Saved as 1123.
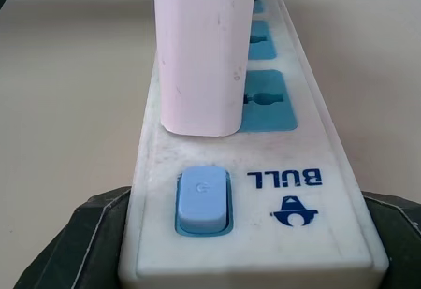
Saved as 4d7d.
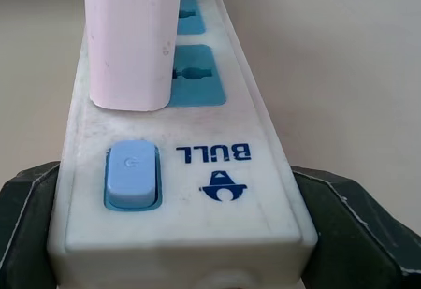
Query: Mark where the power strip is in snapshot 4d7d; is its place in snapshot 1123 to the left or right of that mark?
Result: right
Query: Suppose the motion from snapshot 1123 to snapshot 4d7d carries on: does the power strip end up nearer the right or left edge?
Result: left
